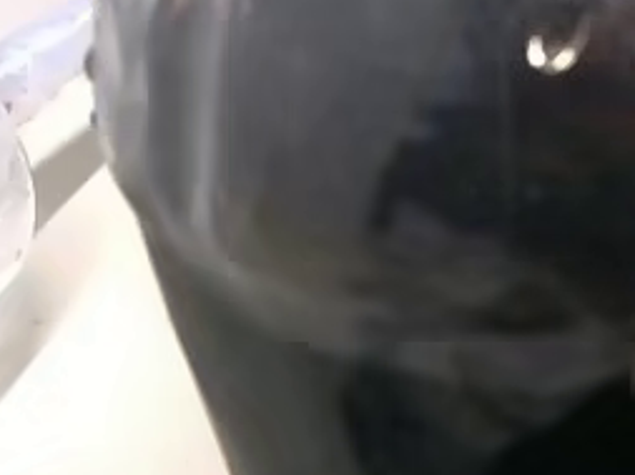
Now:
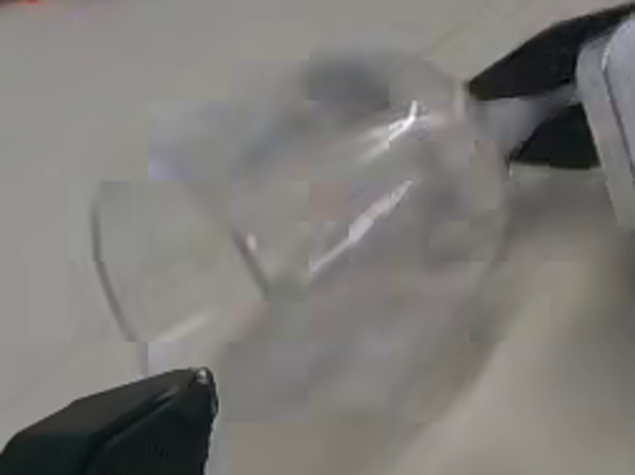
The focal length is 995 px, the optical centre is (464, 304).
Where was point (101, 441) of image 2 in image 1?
on the gripper
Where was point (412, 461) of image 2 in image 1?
out of view
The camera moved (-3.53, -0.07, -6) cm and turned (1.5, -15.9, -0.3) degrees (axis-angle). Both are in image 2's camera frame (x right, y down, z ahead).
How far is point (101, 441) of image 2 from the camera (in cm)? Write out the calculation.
Match in image 1: it moves with the camera, so can't triangulate
Depth ≈ 7.7 cm
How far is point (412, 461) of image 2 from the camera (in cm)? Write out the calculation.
Match in image 1: out of view, so can't triangulate
Depth ≈ 23.3 cm
